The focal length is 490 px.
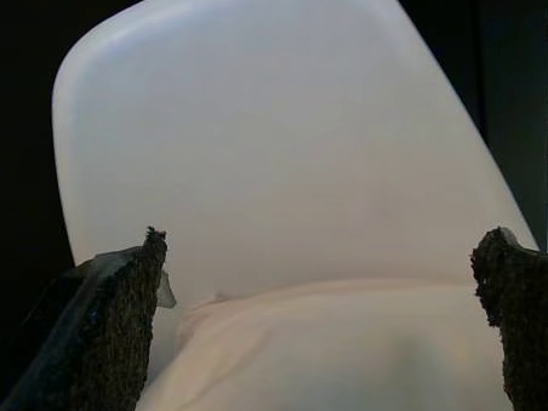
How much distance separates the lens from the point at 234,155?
0.393 meters

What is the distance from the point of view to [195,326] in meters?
0.387

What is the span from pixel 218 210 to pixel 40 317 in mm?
343

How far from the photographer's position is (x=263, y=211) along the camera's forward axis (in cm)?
41.1

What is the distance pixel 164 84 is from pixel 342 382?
247 millimetres

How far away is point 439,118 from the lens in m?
0.345

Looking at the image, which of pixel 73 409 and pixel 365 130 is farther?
pixel 365 130

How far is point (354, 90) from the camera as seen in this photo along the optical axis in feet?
1.165

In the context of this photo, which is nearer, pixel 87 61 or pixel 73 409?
pixel 73 409

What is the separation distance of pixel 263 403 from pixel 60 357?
0.243m

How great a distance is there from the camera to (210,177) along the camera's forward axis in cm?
40.1

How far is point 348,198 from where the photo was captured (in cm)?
39.6

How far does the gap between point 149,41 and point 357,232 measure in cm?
21.8

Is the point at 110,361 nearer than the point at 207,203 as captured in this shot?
Yes

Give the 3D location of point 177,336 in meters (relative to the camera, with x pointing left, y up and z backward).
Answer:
(0.081, -0.109, -0.411)

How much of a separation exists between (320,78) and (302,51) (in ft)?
0.074

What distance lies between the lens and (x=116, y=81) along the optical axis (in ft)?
1.228

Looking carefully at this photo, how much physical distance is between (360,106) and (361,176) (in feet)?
0.183

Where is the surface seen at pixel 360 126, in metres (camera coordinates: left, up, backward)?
(-0.064, 0.059, -0.367)

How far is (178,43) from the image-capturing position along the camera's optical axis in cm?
36.3

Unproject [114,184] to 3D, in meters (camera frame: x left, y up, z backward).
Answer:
(0.130, 0.017, -0.400)
